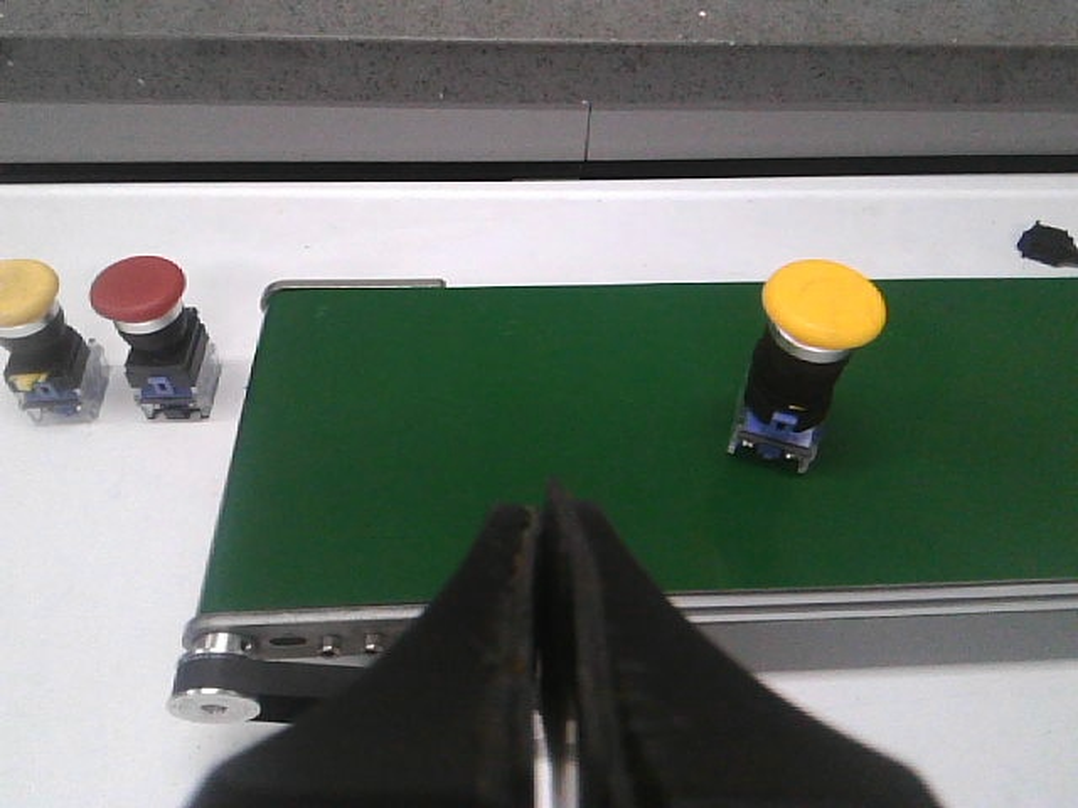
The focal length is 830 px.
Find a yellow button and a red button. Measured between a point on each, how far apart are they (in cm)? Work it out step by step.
Yellow button: pixel (826, 303), depth ≈ 27.1 cm
Red button: pixel (137, 290), depth ≈ 35.0 cm
Offset across the image ≈ 26.2 cm
Depth offset = 35.0 - 27.1 = 7.9 cm
Distance = √(offset across the image² + depth offset²) = √(26.2² + 7.9²) = 27.4 cm
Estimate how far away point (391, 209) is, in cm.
50.7
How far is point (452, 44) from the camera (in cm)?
45.5
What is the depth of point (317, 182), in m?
0.52
